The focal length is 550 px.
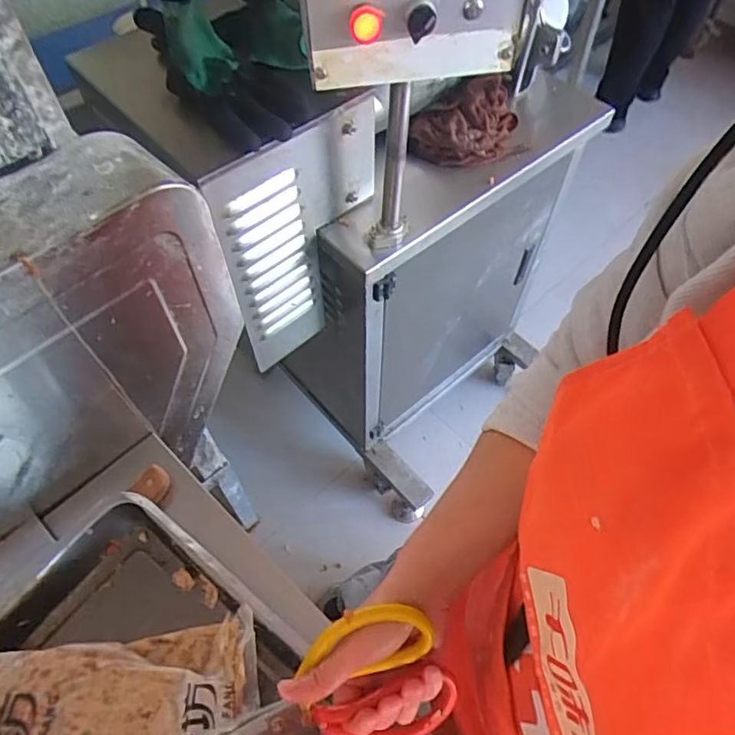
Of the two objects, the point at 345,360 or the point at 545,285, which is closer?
the point at 345,360

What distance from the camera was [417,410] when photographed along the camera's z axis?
1.372 m

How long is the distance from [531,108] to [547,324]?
88.7cm

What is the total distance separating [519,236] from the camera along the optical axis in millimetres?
1069

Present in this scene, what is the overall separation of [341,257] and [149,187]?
37.7 centimetres

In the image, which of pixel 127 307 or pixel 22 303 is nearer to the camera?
pixel 22 303

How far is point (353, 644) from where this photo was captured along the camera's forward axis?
380mm

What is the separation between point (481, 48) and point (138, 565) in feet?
1.964

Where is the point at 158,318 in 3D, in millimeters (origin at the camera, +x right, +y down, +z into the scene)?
(-202, -48, 532)

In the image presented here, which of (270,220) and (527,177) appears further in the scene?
(527,177)

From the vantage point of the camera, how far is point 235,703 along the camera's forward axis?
0.432 metres

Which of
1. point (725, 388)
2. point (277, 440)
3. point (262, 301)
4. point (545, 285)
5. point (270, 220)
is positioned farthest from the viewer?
point (545, 285)

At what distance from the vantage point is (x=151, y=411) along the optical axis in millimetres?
611

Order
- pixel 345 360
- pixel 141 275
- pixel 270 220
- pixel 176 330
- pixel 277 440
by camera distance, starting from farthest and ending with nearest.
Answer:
pixel 277 440
pixel 345 360
pixel 270 220
pixel 176 330
pixel 141 275

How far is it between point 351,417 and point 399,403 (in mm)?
117

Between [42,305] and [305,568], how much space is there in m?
1.037

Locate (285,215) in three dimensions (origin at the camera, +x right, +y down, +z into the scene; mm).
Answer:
(-108, -198, 721)

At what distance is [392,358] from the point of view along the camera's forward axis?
1.087 meters

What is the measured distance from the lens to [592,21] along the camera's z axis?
1801 millimetres

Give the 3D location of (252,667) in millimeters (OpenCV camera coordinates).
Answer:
(-96, 249, 458)

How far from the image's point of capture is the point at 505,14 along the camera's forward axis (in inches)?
19.49

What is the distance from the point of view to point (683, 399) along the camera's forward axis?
198 mm

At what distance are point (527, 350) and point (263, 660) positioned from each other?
3.849 feet
